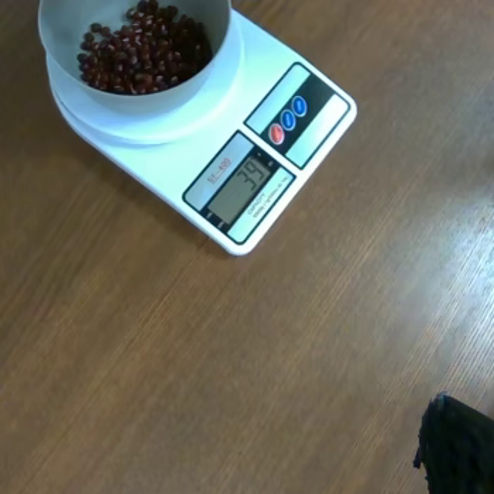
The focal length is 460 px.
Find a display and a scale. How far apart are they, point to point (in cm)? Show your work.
Display: pixel (250, 177), depth ≈ 33.3 cm
Scale: pixel (225, 154), depth ≈ 33.3 cm
Offset across the image ≈ 2.5 cm
Depth offset = 33.3 - 33.3 = 0.0 cm
Straight-line distance = √(offset across the image² + depth offset²) = √(2.5² + 0.0²) = 2.5 cm
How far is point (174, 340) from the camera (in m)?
0.33
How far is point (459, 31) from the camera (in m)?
0.38
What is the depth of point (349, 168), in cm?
35.6
